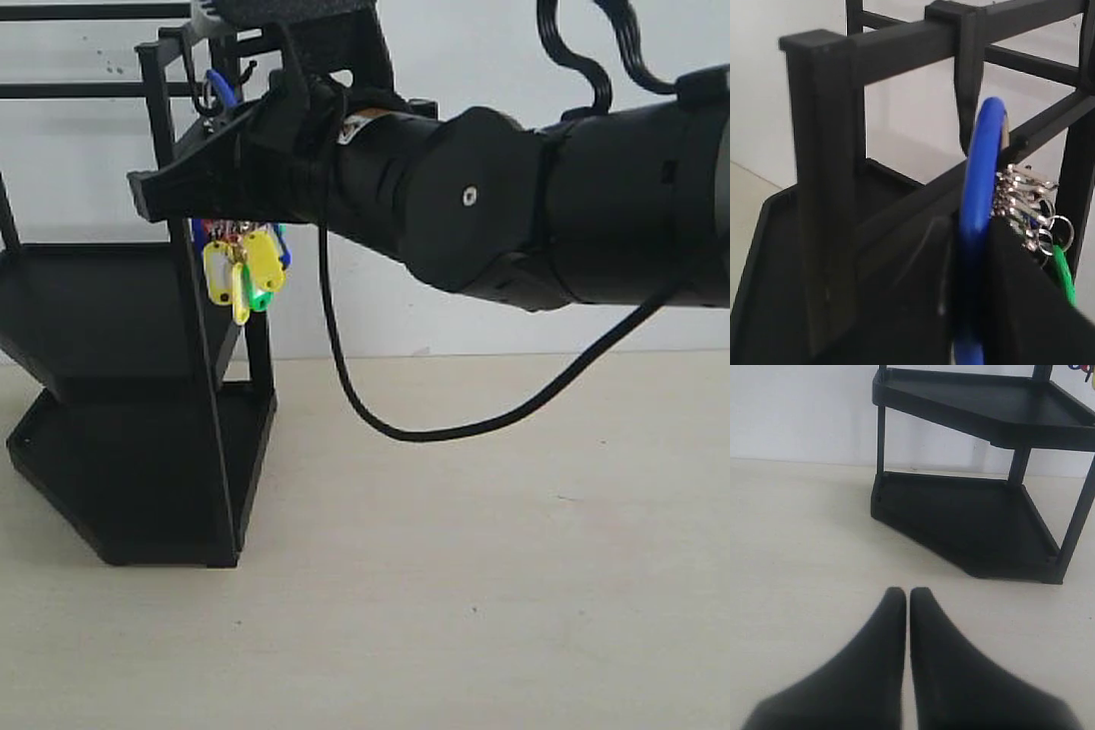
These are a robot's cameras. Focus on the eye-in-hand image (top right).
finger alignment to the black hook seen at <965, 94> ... 1 millimeter left, 28 millimeters up
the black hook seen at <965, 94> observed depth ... 149 millimeters
